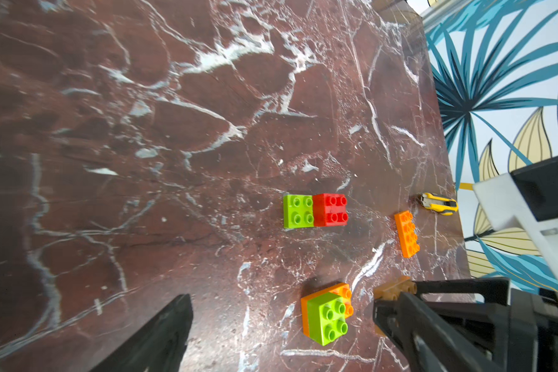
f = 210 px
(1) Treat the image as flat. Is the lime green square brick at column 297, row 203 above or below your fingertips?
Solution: Above.
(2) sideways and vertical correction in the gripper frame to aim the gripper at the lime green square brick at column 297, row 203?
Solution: Right by 5 millimetres and down by 28 millimetres.
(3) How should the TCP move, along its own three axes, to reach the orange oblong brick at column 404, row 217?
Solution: Right by 175 millimetres, down by 108 millimetres and forward by 211 millimetres.
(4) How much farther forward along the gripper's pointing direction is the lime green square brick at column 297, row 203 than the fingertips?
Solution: 123 millimetres.
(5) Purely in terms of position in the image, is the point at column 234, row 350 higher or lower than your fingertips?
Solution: Lower.
